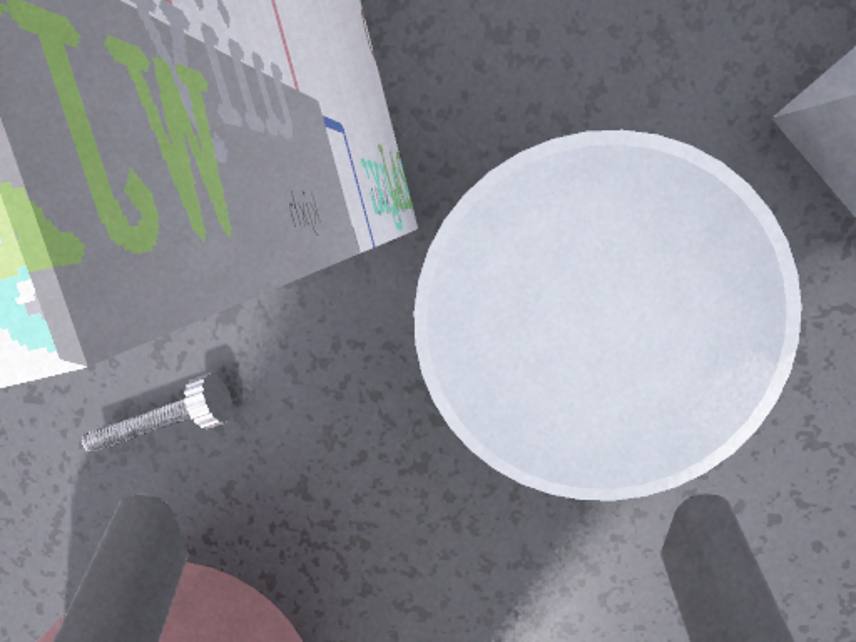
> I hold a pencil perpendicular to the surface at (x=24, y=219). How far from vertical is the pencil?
45°.
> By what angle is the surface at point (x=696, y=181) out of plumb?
29°.
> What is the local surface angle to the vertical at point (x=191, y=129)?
0°.
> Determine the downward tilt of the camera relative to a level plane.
77°.
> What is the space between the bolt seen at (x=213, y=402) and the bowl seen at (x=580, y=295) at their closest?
60mm.
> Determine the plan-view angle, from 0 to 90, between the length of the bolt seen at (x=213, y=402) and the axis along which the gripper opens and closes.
21°.
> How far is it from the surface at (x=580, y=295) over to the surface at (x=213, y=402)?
101mm.
